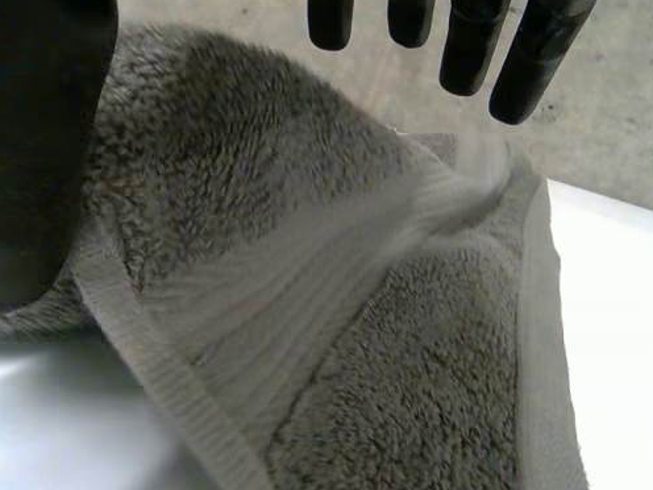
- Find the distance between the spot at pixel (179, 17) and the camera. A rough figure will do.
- It's 76 cm away.
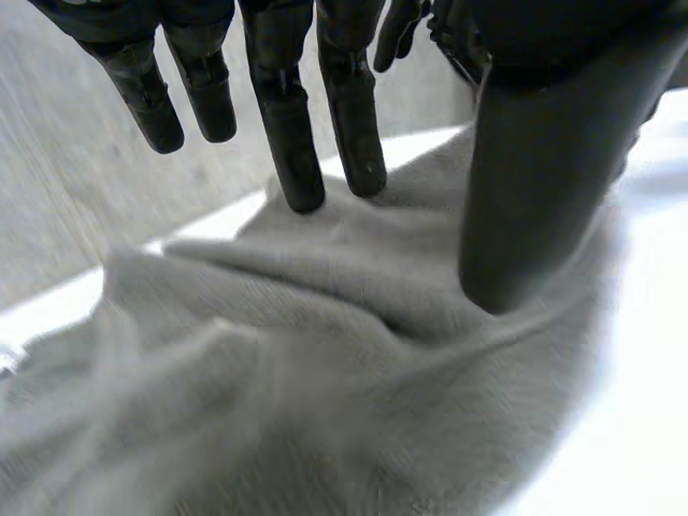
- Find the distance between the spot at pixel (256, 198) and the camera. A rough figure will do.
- It's 78 cm away.
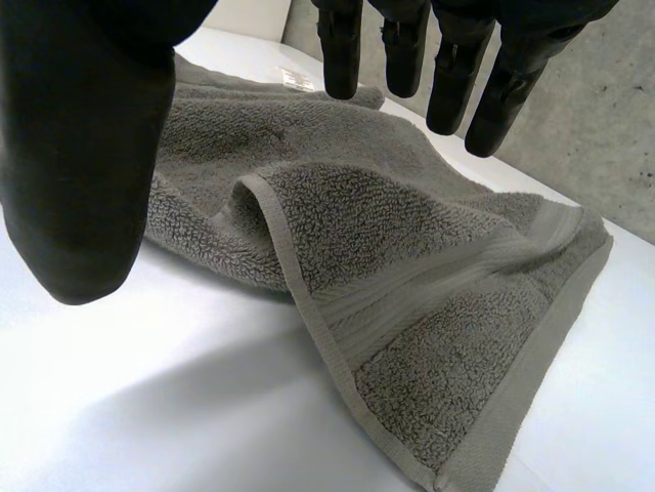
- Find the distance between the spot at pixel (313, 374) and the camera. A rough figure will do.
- It's 18 cm away.
